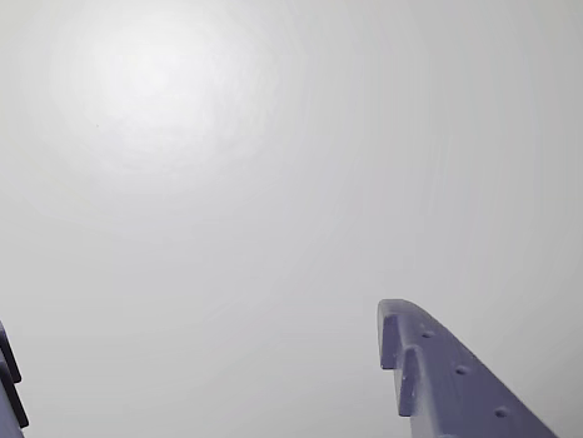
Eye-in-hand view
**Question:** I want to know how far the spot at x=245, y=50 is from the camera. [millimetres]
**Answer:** That's 298 mm.

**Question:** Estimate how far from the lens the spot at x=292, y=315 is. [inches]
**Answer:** Around 12 in.

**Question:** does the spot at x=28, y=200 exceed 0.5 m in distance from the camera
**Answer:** No

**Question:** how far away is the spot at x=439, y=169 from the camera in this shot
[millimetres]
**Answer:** Roughly 294 mm.

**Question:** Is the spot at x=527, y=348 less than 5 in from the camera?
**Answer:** No

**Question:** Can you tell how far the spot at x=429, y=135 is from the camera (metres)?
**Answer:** Somewhere near 0.29 m.

